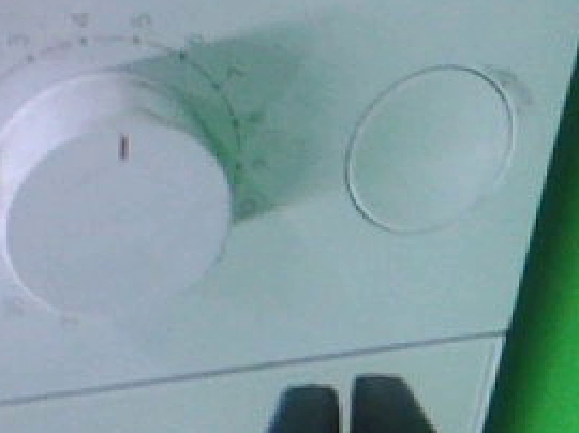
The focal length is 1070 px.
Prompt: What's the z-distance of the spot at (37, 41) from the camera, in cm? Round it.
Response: The depth is 16 centimeters.

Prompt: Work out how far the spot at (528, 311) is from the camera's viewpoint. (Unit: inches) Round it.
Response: Estimated at 9 inches.

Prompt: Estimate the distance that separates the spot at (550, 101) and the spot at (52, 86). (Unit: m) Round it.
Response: 0.09 meters

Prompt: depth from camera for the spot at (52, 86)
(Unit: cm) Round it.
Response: That's 17 centimeters.

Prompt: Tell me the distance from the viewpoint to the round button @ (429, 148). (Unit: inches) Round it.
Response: Around 8 inches.

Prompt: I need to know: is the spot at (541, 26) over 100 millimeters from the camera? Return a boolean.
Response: true

